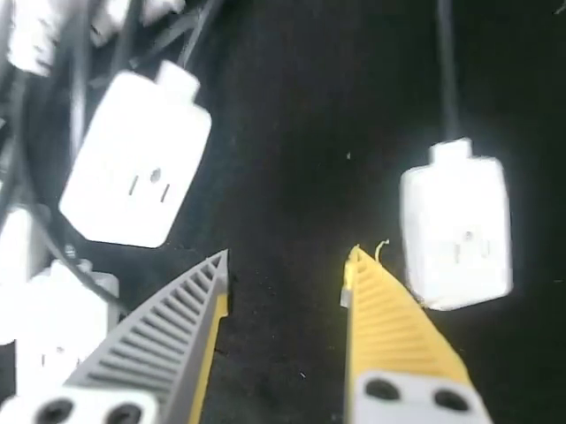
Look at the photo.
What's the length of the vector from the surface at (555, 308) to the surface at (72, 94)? 20 cm
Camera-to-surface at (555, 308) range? 16 cm
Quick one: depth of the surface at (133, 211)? 13 cm
